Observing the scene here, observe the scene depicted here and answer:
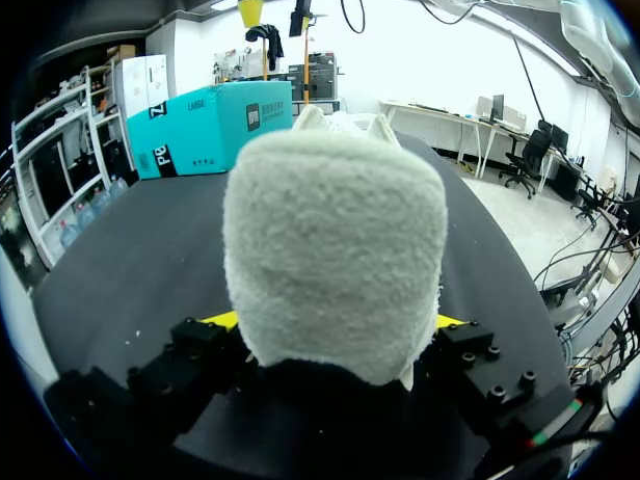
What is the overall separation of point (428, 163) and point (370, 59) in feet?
9.205

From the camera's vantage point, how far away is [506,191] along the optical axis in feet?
6.462

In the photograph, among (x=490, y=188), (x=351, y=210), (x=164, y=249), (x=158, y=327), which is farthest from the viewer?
(x=490, y=188)

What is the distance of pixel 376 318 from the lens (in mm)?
51

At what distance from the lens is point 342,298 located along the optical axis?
5.0cm

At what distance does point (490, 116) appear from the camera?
194.4 cm

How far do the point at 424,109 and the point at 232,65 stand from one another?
279.9cm

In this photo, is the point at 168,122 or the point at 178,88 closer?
the point at 168,122

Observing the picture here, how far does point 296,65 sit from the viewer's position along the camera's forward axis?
2052mm

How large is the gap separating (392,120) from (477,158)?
1.492 meters

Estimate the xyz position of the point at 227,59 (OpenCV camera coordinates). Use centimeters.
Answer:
(-146.8, -271.8, 225.3)

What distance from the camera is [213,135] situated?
30.0cm

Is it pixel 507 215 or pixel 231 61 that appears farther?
pixel 231 61

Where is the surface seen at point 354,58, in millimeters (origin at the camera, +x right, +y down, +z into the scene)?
(422, -2356, 2098)

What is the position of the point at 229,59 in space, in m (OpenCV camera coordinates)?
(-1.429, -2.706, 2.254)

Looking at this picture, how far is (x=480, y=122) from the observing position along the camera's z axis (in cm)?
188.9

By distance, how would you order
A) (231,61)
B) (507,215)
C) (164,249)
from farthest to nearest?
(231,61) → (507,215) → (164,249)

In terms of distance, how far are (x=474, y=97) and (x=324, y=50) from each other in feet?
7.197

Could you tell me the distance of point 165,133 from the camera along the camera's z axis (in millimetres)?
299

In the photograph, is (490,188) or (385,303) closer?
(385,303)

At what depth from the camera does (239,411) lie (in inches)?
3.23

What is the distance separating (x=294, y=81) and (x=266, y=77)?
0.357 meters
